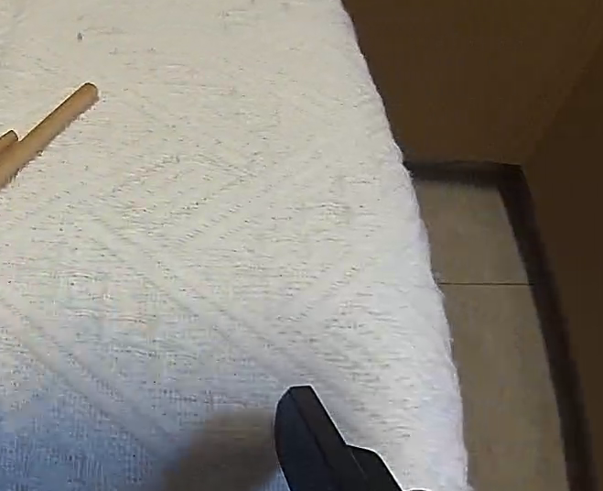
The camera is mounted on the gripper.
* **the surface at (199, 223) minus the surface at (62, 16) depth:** -0.037 metres
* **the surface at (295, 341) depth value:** 0.142 metres
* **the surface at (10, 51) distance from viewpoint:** 0.175 metres
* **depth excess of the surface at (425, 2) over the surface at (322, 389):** 0.419 metres
